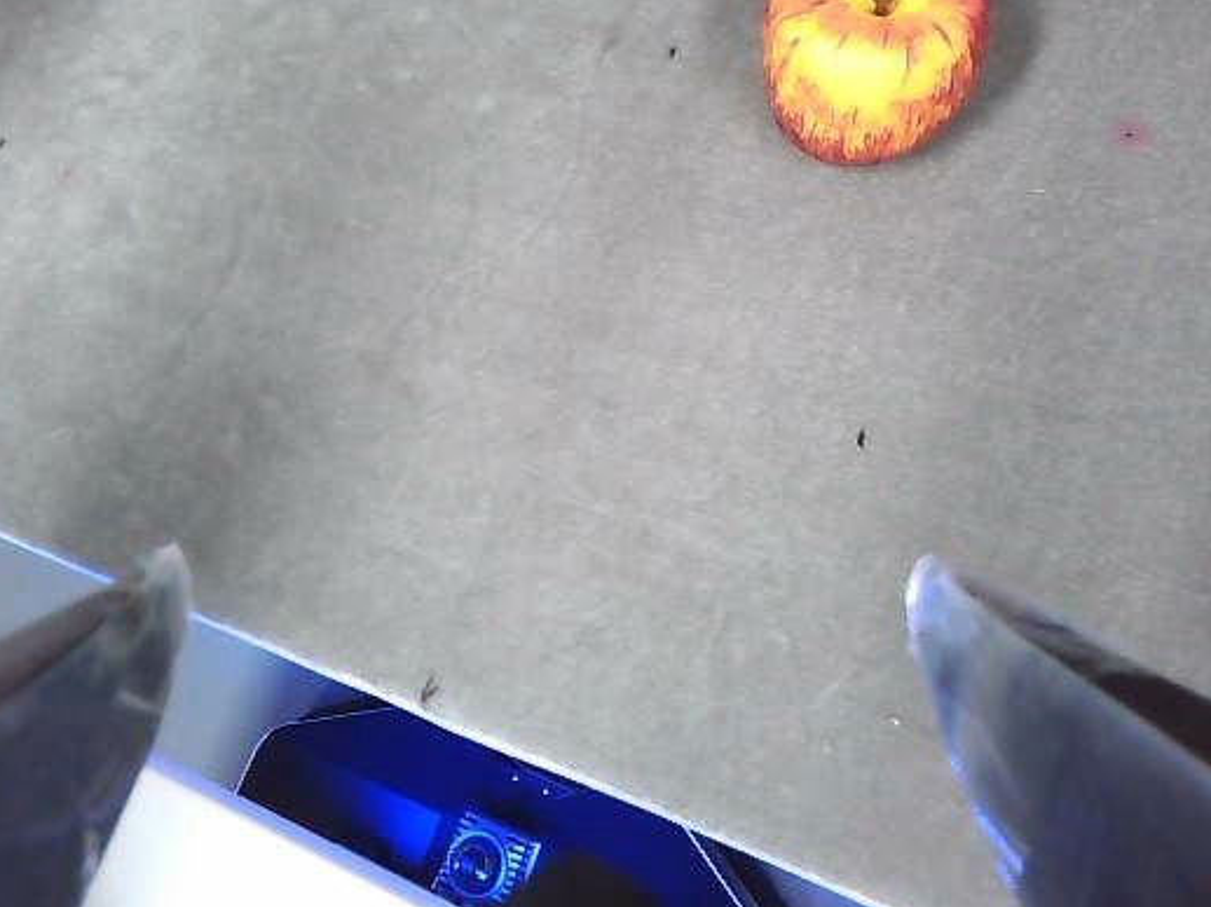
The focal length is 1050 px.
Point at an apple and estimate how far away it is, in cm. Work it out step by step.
Pixel: (877, 29)
Edges: (764, 35), (987, 35)
Size in pixels = 987 − 764 = 223 px
Actual size ≈ 6.4 cm
Distance from the camera = focal length × actual size ÷ size in pixels = 1050 × 6.4 ÷ 223 = 30.1 cm
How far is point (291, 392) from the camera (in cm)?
39.4
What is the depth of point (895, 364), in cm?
34.2
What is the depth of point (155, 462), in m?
0.399
